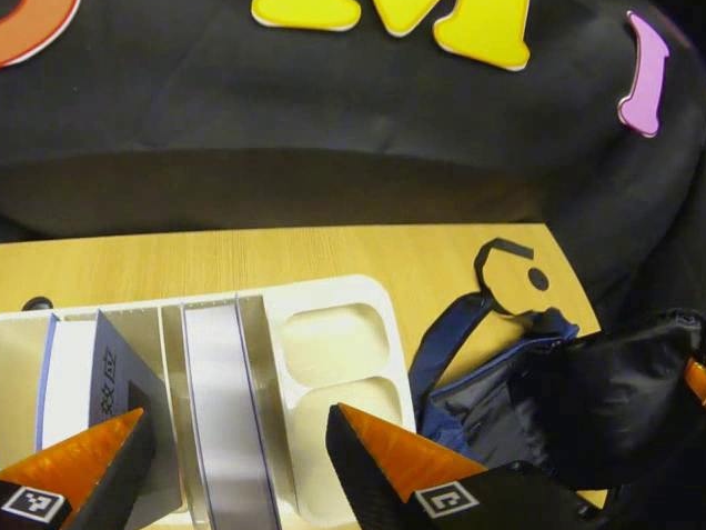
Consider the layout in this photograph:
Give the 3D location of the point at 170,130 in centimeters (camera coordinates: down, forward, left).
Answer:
(-17.1, 32.0, 18.8)

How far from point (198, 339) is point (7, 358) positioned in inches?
8.20

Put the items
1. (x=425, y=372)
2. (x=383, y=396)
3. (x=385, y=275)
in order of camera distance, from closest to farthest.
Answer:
(x=383, y=396) < (x=425, y=372) < (x=385, y=275)

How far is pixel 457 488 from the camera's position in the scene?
0.247 feet

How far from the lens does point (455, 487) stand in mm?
76

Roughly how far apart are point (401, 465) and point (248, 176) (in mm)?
393

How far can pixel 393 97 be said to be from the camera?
358 millimetres

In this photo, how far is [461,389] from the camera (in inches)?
13.99

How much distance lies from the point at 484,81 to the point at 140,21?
388 mm

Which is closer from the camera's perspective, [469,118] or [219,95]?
[219,95]

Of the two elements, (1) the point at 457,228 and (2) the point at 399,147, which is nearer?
(2) the point at 399,147

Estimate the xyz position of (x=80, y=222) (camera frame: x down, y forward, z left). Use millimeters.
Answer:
(-73, 386, 380)

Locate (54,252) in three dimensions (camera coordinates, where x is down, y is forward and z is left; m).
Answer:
(-0.023, 0.381, 0.432)

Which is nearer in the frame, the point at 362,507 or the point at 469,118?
the point at 362,507

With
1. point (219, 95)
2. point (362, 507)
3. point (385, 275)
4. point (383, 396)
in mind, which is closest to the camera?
point (362, 507)

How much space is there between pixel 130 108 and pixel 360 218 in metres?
0.357

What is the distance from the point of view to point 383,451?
0.107 metres

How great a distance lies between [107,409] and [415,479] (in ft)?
0.486

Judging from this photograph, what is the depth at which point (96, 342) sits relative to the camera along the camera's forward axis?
13.5 cm

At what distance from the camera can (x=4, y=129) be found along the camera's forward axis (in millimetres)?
222

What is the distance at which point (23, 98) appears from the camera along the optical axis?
208 millimetres

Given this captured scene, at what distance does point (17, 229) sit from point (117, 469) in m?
0.521

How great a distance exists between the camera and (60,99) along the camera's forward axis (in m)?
0.234
